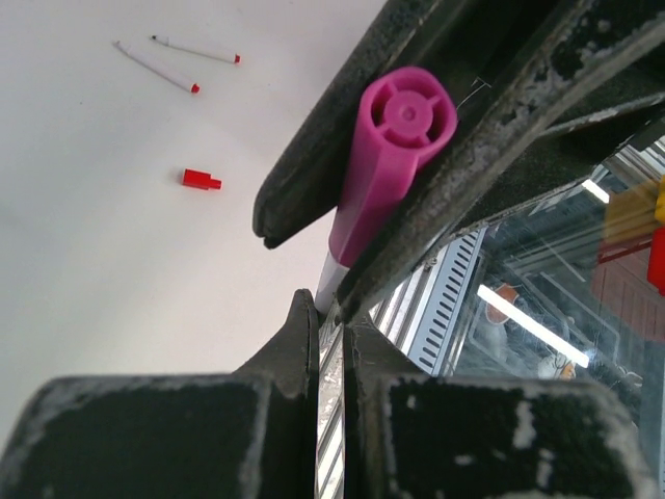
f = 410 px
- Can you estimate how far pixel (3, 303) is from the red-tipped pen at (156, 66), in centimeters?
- 25.0 centimeters
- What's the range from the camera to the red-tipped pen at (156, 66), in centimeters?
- 39.2 centimeters
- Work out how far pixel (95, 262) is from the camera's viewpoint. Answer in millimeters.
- 322 millimeters
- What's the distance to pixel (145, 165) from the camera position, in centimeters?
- 36.2 centimeters
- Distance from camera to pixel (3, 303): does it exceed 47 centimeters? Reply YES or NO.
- NO
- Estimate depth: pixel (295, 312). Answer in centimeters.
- 11.8 centimeters
